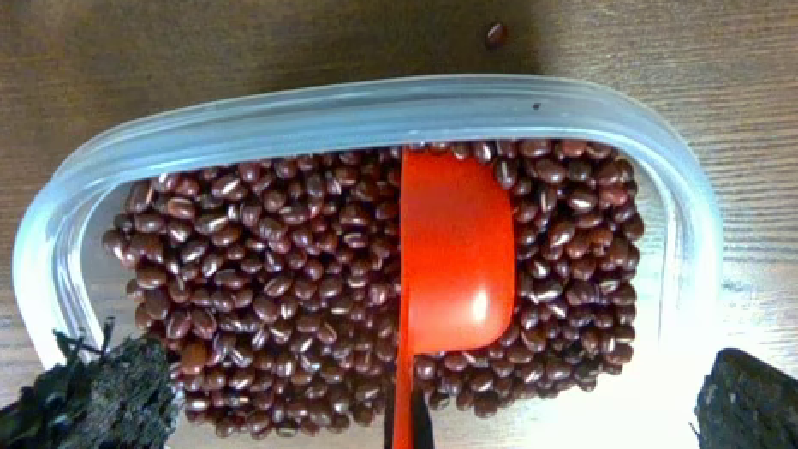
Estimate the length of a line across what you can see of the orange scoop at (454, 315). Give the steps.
Actual size ≈ 2.9 cm
Opposite edges: (400, 314), (511, 317)
Size in the image = √((511 − 400)² + (317 − 314)²) = 111 px
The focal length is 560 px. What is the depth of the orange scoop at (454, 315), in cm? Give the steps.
Depth = focal length × actual size / size in the image = 560 × 2.9 / 111 = 14.6 cm
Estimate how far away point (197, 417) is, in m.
0.160
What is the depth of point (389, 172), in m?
0.149
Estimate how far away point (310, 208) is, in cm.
14.7
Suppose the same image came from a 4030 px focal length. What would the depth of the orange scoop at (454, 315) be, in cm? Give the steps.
Depth = focal length × actual size / size in the image = 4030 × 2.9 / 111 = 105.3 cm
